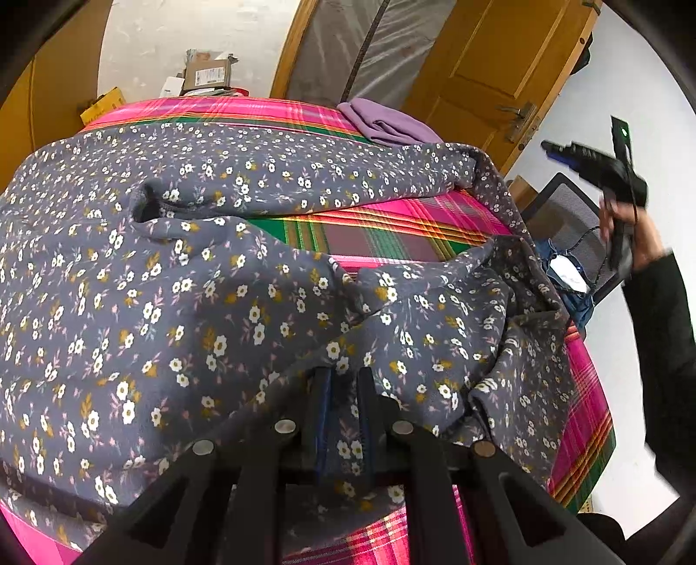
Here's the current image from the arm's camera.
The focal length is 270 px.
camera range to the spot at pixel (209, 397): 0.10 meters
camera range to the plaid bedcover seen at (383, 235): 0.22 meters
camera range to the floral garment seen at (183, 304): 0.12 meters
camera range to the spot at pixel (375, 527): 0.09 meters
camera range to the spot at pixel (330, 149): 0.30 meters
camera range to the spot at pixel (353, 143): 0.34 meters
